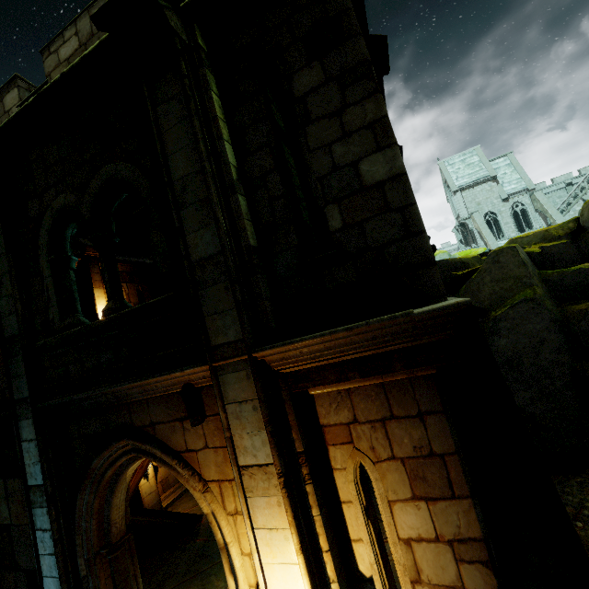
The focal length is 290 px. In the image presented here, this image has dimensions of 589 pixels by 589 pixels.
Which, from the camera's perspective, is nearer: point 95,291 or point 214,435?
point 214,435

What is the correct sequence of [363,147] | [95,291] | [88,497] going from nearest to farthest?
[363,147] < [88,497] < [95,291]

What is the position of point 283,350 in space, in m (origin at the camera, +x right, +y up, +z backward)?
(-0.11, -0.56, -2.96)

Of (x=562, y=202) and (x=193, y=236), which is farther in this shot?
(x=562, y=202)

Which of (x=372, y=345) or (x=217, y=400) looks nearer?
(x=372, y=345)

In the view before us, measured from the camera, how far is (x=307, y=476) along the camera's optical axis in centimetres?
304

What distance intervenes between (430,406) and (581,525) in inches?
237

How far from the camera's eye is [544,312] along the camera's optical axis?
803 cm

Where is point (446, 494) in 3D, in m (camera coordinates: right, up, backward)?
(1.44, -1.90, -2.79)

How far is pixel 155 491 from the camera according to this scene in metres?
11.0

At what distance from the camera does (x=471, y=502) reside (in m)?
2.72

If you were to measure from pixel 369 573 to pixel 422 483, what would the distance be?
3.82ft

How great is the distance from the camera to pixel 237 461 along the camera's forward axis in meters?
3.12

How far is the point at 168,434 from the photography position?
3691mm

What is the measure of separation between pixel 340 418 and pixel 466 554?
1603 mm

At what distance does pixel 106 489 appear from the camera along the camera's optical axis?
429 centimetres

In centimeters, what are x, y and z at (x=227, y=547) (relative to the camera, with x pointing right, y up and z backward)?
(-75, -283, -330)

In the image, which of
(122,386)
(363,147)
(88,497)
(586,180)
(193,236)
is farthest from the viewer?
(586,180)

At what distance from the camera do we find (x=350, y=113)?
10.1 feet

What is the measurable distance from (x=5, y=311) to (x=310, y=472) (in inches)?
206

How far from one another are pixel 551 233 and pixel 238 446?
1357 centimetres

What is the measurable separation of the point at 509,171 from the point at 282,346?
50.1 metres

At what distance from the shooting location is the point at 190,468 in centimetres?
352
